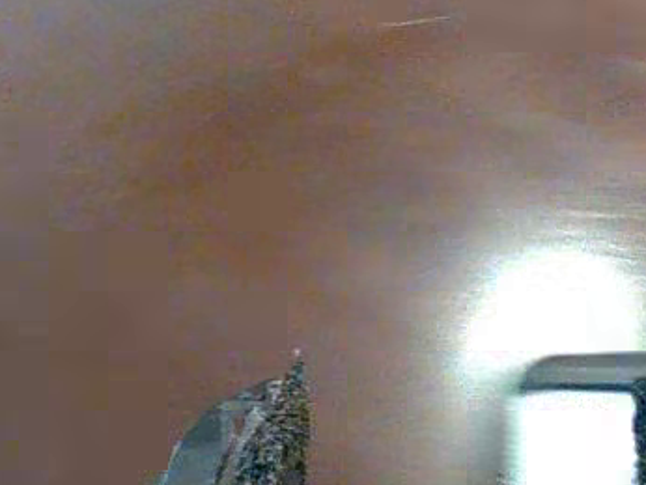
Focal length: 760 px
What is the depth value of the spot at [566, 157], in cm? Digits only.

16

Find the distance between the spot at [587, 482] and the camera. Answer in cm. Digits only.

11

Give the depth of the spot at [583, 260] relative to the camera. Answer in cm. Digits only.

14

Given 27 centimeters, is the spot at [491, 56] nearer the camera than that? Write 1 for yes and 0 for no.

1

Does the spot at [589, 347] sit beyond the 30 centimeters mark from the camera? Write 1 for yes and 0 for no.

0

